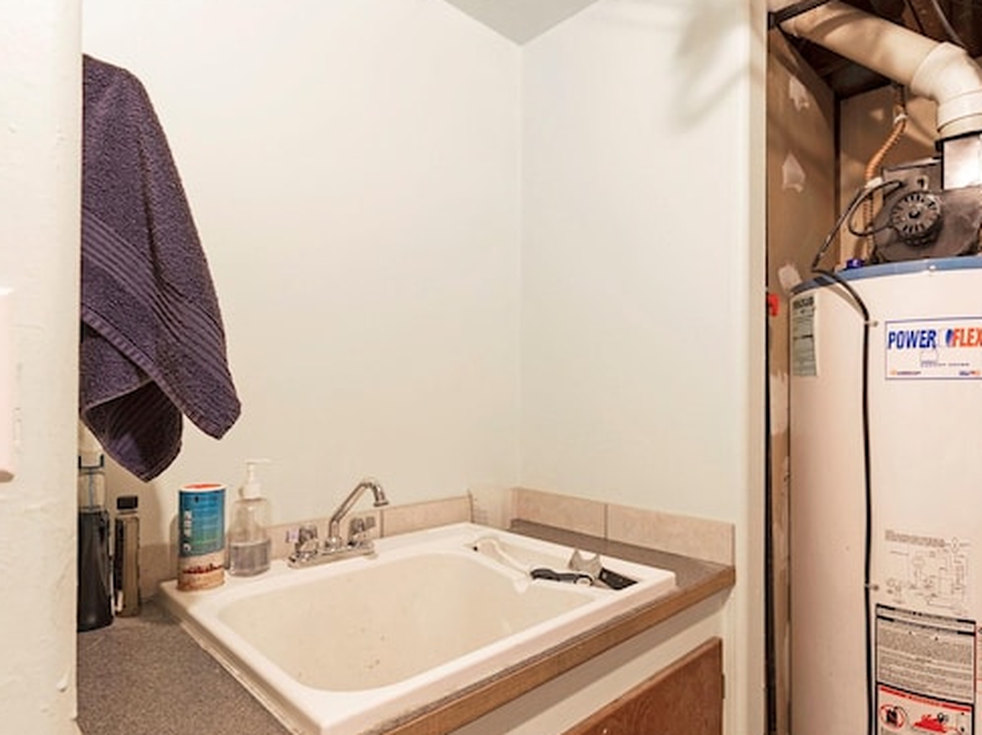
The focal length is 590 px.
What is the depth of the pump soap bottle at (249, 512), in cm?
101.0
